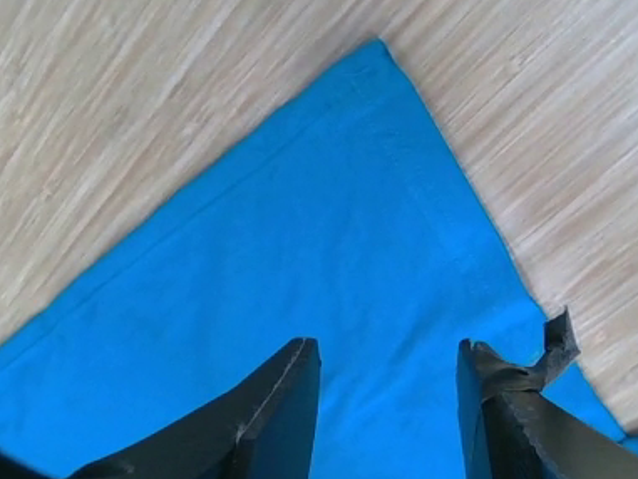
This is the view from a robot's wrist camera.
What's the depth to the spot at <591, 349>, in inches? approximately 10.2 inches
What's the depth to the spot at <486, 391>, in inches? approximately 4.2 inches
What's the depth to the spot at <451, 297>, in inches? approximately 10.3 inches
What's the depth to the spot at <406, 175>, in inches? approximately 9.6 inches
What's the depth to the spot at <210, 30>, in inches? approximately 9.5 inches
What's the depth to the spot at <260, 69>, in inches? approximately 9.6 inches
